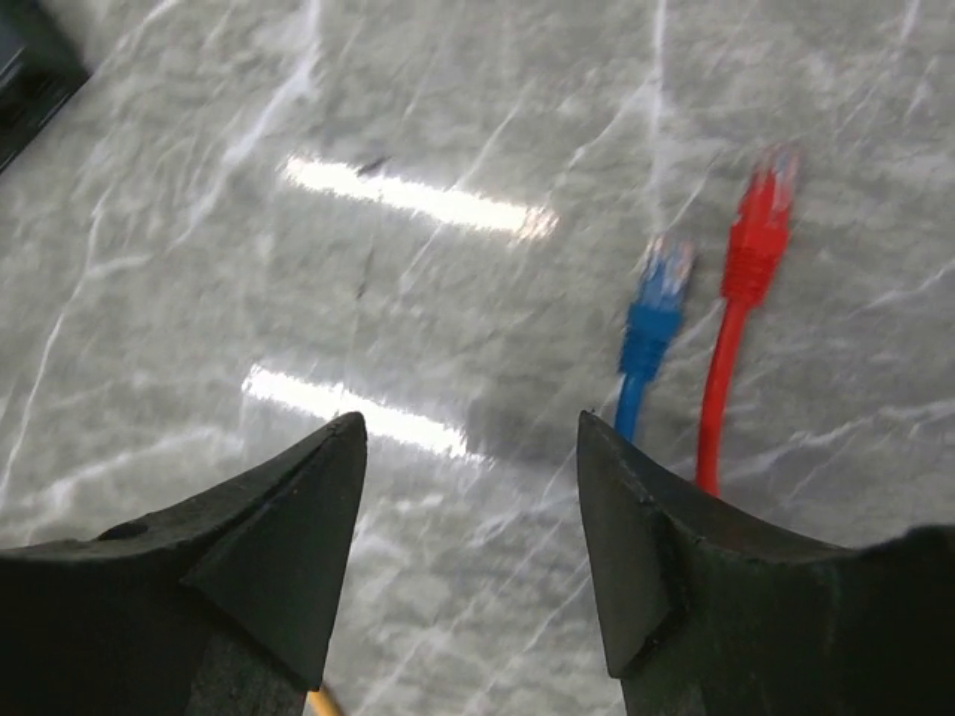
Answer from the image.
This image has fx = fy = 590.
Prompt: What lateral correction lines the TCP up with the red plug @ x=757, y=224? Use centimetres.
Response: 7.8 cm right.

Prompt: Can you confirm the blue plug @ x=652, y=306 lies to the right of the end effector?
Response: Yes.

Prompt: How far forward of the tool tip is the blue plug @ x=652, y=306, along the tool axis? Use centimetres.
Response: 3.9 cm.

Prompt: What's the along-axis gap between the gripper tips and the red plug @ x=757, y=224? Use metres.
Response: 0.049 m.

